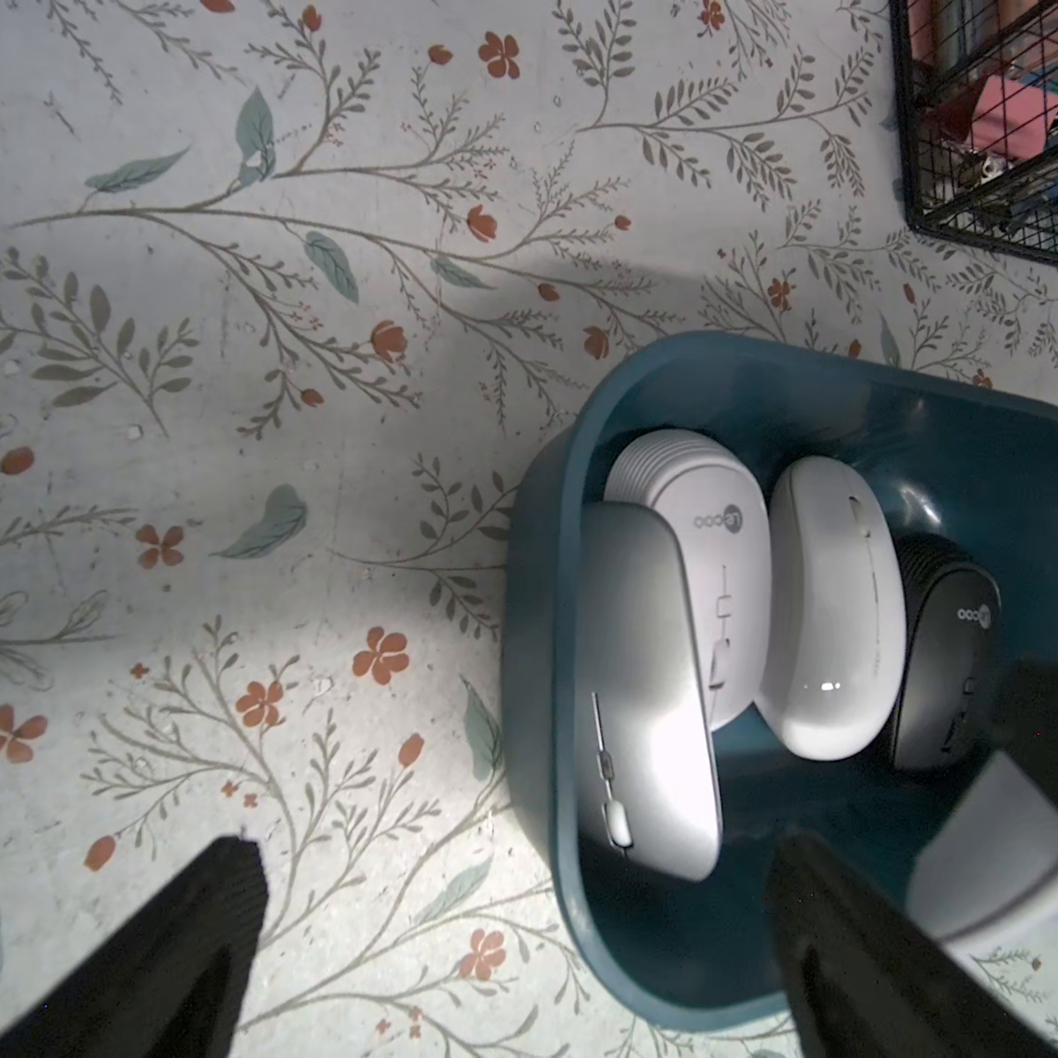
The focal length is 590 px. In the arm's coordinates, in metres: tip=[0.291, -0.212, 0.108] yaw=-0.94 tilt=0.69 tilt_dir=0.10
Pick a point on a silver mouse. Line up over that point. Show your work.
Silver mouse: at (645, 747)
Going straight down, the gripper lands at: (388, 737)
Offset right in the image ≈ 0.064 m
Offset up in the image ≈ 0.001 m
Image right, in the arm's axes = (cos(yaw), sin(yaw)) = (cos(-0.94), sin(-0.94)) = (0.590, -0.808)
Image up, in the arm's axes = (-sin(yaw), cos(yaw)) = (0.808, 0.590)
Move = offset right · image right + offset up · image up = 0.064 · (0.590, -0.808) + 0.001 · (0.808, 0.590) = (0.039, -0.051) m
Goal = tip + move = (0.291, -0.212) + (0.039, -0.051) = (0.330, -0.263) m
Length of the move = √(0.039² + (-0.051)²) = 0.064 m
Lined up before moving (within 0.02 m)? 0.064 ≥ 0.02, so no
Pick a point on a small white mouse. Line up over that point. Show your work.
Small white mouse: at (839, 614)
Going straight down, the gripper lands at: (388, 737)
Offset right in the image ≈ 0.152 m
Offset up in the image ≈ 0.034 m
Image right, in the arm's axes = (cos(yaw), sin(yaw)) = (cos(-0.94), sin(-0.94)) = (0.590, -0.808)
Image up, in the arm's axes = (-sin(yaw), cos(yaw)) = (0.808, 0.590)
Move = offset right · image right + offset up · image up = 0.152 · (0.590, -0.808) + 0.034 · (0.808, 0.590) = (0.117, -0.103) m
Goal = tip + move = (0.291, -0.212) + (0.117, -0.103) = (0.408, -0.315) m
Length of the move = √(0.117² + (-0.103)²) = 0.156 m
Lined up before moving (within 0.02 m)? 0.156 ≥ 0.02, so no
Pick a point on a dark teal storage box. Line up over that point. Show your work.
Dark teal storage box: at (987, 468)
Going straight down, the gripper lands at: (388, 737)
Offset right in the image ≈ 0.239 m
Offset up in the image ≈ 0.089 m
Image right, in the arm's axes = (cos(yaw), sin(yaw)) = (cos(-0.94), sin(-0.94)) = (0.590, -0.808)
Image up, in the arm's axes = (-sin(yaw), cos(yaw)) = (0.808, 0.590)
Move = offset right · image right + offset up · image up = 0.239 · (0.590, -0.808) + 0.089 · (0.808, 0.590) = (0.213, -0.141) m
Goal = tip + move = (0.291, -0.212) + (0.213, -0.141) = (0.504, -0.353) m
Length of the move = √(0.213² + (-0.141)²) = 0.255 m
Lined up before moving (within 0.02 m)? 0.255 ≥ 0.02, so no
